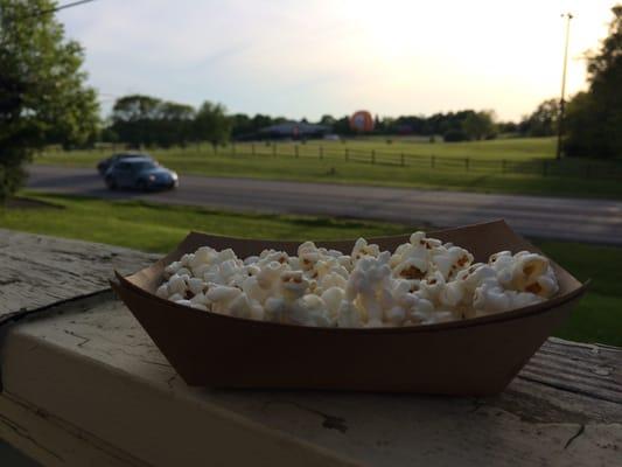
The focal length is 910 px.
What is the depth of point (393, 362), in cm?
30.3
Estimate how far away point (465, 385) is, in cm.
32.0
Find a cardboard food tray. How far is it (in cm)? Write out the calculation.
Pixel: (343, 347)
Edges: (147, 329), (567, 315)
Size in the image = sqrt((567 - 147)^2 + (329 - 315)^2) = 420 px
Physical size: about 14.2 cm
Distance = focal length * physical size / size in the image = 910 * 14.2 / 420 = 30.8 cm
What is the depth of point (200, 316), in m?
0.298
